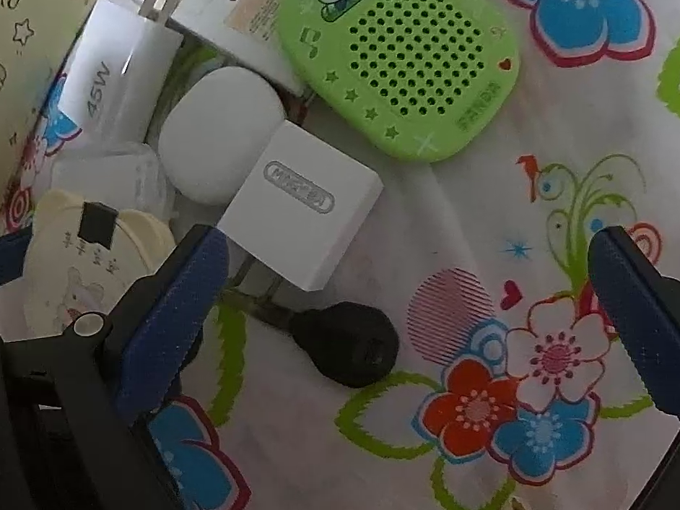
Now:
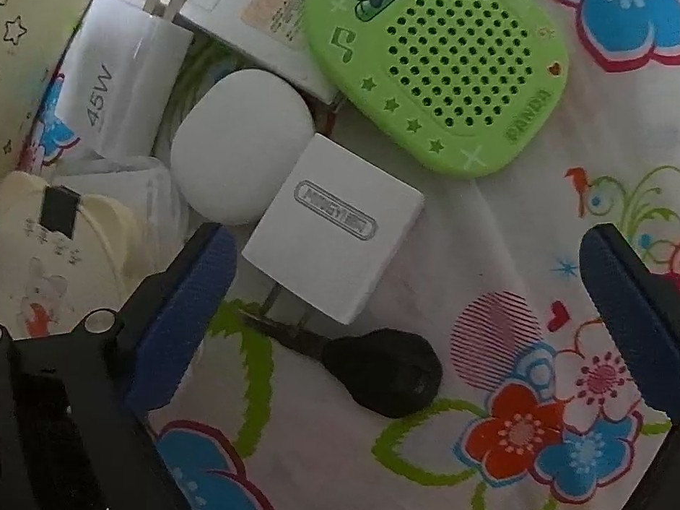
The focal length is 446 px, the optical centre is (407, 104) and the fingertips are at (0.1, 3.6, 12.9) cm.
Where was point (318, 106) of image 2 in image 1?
[290, 98]
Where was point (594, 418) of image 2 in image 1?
[550, 398]
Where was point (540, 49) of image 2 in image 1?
[491, 46]
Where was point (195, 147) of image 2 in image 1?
[178, 134]
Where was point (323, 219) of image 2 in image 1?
[288, 195]
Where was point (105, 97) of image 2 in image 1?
[103, 91]
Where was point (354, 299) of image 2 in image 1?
[315, 267]
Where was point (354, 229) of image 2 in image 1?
[315, 204]
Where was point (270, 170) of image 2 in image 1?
[244, 153]
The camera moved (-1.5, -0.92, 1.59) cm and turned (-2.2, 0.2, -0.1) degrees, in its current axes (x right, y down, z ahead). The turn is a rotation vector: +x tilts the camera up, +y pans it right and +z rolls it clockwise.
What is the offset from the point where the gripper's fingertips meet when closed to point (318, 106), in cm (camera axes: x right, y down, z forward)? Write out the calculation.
Match in image 1: (290, 98)
Lens distortion: small
With the camera's turn undone = (290, 98) rotated by (2.2, -0.2, 0.1) degrees = (288, 81)
Shift in x = 288 - 318 = -30 px
Pixels from centre = 288 - 407 = -119 px
Depth = (focal length * move right - pixels from centre * move ahead) / shift = (446 * (-1.5) - (-119) * 1.59) / (-30) = (-669 - (-189.21)) / (-30) = -479.79 / (-30) = 16.0 cm
Right of the camera = (x - centre x) * depth / focal length = (318 - 407) * 16.0 / 446 = -3.2 cm
Down from the camera = (y - centre y) * depth / focal length = (106 - 104) * 16.0 / 446 = 0.1 cm
Offset = (right, down, depth) - fingertips = (-3.2, 0.1, 16.0) - (0.1, 3.6, 12.9) = (-3.3, -3.5, 3.1) cm
Is that point where the fingertips would close? no
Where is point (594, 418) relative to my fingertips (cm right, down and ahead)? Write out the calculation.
Match in image 1: (550, 398)
Lens distortion: too large to triangulate
Depth by eye ~ 11.8 cm
Right of the camera ~ 6.6 cm
Down from the camera ~ 11.1 cm
Offset = (right, down, depth) - fingertips = (6.6, 11.1, 11.8) - (0.1, 3.6, 12.9) = (6.5, 7.5, -1.1) cm
Is that point where the fingertips would close? no
